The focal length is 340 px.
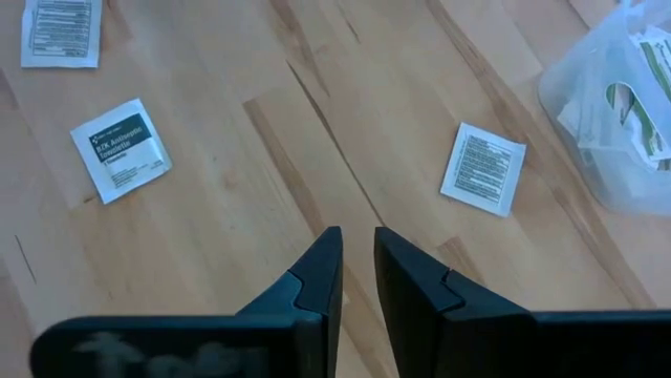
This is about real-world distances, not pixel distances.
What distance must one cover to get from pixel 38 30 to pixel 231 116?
14.6 cm

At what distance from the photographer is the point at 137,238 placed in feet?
0.720

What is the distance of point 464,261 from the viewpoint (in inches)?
9.22

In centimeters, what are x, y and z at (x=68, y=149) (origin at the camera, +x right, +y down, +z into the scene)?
(-17.6, -2.5, 22.5)

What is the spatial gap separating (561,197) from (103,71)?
33.9cm

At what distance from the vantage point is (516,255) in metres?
0.238

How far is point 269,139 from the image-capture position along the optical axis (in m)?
0.237

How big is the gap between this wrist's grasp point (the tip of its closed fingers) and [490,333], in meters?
0.063

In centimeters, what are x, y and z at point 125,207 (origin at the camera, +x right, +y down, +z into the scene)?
(-13.6, 1.3, 22.2)

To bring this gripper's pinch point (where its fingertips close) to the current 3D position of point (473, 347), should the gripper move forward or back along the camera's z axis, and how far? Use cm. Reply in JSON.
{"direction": "back", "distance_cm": 5.8}

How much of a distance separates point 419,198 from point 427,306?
178mm

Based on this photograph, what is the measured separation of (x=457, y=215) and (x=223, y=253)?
16.1cm

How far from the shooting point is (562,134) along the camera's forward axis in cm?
25.2

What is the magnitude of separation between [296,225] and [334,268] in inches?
6.09

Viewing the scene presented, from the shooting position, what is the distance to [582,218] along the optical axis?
246mm

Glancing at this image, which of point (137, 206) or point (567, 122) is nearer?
point (137, 206)

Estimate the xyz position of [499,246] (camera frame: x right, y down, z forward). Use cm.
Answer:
(11.7, 4.2, 23.8)

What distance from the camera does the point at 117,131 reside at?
0.228 m

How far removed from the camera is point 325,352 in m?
0.055

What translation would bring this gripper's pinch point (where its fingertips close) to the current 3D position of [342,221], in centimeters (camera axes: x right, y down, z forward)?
(-0.4, 0.5, 12.3)

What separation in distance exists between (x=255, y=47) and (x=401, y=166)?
0.136 meters

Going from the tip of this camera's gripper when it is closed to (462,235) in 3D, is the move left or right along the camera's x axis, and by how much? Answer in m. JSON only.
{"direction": "right", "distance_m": 0.080}

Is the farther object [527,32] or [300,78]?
[527,32]

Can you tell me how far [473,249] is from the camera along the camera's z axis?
0.236 m
